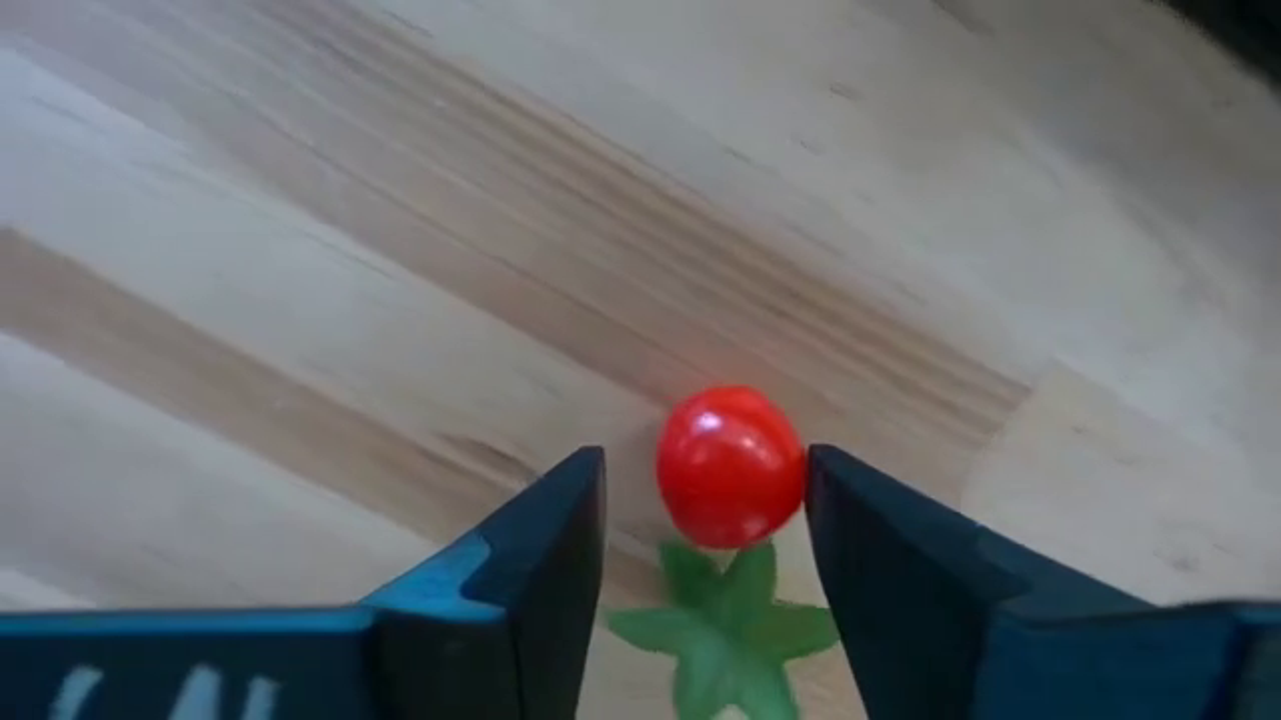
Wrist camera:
Measured across, the small red tomato comes to 2.4 centimetres.
From the lens, the small red tomato is about 10.2 centimetres away.
